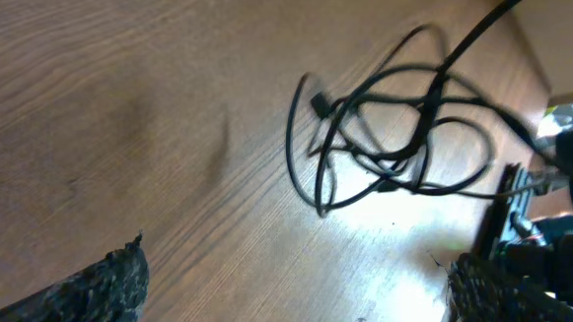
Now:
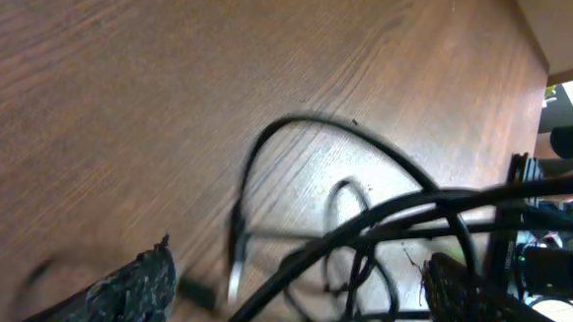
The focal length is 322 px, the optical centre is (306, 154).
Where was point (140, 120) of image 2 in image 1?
[190, 94]
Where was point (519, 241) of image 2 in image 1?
[503, 239]
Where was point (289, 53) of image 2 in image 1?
[307, 55]
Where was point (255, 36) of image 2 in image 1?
[281, 40]
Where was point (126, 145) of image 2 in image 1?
[179, 111]
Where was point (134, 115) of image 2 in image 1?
[186, 90]
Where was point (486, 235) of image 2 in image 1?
[474, 232]
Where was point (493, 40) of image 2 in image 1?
[494, 60]
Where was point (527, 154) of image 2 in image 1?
[520, 163]
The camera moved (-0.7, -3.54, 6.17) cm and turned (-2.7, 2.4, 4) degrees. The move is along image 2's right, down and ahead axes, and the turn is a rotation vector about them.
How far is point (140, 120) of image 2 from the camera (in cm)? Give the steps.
In image 1: (190, 94)
Lens distortion: small
Without the rotation = (190, 94) rotated by (2.7, -2.4, -4) degrees = (169, 86)
Disparity in y = 86 − 120 = -34 px
Pixels from centre = 86 − 154 = -68 px
Depth = (focal length × move down − pixels from centre × move ahead) ÷ disparity = (322 × (-3.54) − (-68) × 6.17) ÷ (-34) = (-1139.88 − (-419.56)) ÷ (-34) = -720.32 ÷ (-34) = 21.2 cm
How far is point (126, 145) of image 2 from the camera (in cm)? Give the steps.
In image 1: (179, 111)
Lens distortion: small
Without the rotation = (179, 111) rotated by (2.7, -2.4, -4) degrees = (159, 104)
Disparity in y = 104 − 145 = -41 px
Pixels from centre = 104 − 154 = -50 px
Depth = (focal length × move down − pixels from centre × move ahead) ÷ disparity = (322 × (-3.54) − (-50) × 6.17) ÷ (-41) = (-1139.88 − (-308.5)) ÷ (-41) = -831.38 ÷ (-41) = 20.3 cm
